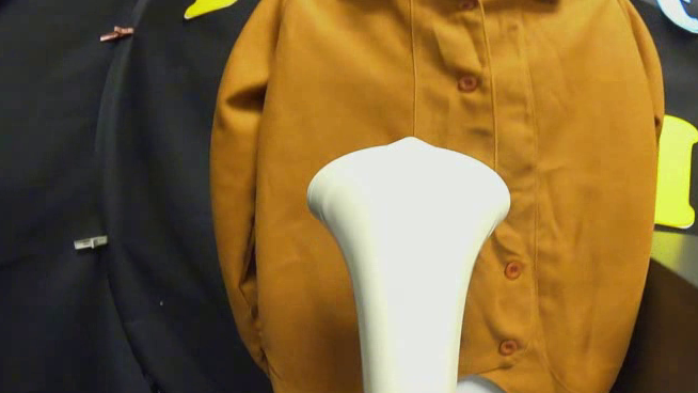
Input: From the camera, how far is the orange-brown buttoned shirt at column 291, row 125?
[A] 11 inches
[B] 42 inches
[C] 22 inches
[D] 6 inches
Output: A
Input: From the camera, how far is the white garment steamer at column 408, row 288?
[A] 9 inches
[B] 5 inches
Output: B
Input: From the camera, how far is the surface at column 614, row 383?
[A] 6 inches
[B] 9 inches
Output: B
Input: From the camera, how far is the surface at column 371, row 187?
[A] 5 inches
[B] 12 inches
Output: A
